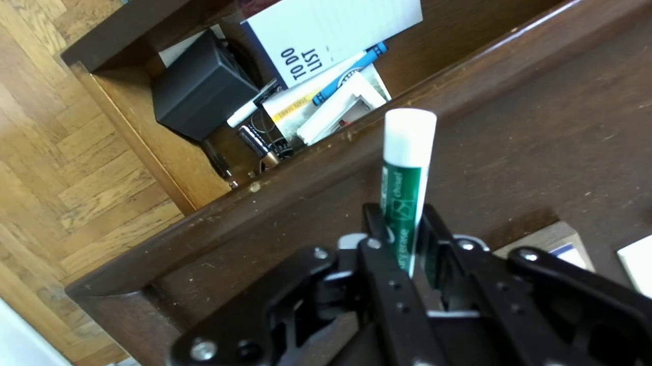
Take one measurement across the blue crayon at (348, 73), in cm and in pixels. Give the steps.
Physical size: about 7.3 cm
Edge pixels: (313, 103), (384, 44)
Apparent size = sqrt((384 - 313)^2 + (103 - 44)^2) = 92 px
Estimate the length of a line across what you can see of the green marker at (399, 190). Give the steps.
Physical size: about 1.7 cm
Edge pixels: (381, 188), (425, 194)
Apparent size = sqrt((425 - 381)^2 + (194 - 188)^2) = 44 px
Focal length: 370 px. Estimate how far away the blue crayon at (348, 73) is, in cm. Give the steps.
Distance = focal length * physical size / apparent size = 370 * 7.3 / 92 = 29.4 cm
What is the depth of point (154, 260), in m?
0.240
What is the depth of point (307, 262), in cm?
11.5
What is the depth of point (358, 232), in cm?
25.4
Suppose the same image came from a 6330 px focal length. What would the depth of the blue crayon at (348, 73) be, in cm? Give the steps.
Distance = focal length * physical size / apparent size = 6330 * 7.3 / 92 = 502.3 cm
